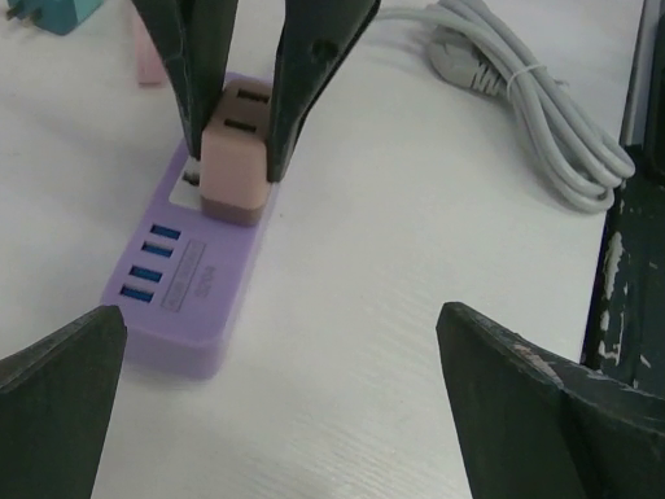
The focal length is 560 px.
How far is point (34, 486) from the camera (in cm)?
9.5
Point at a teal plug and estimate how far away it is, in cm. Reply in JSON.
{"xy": [56, 4], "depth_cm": 32.8}
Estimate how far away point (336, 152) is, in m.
0.32
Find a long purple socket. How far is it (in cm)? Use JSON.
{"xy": [178, 281], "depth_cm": 22.0}
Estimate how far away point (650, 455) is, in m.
0.06
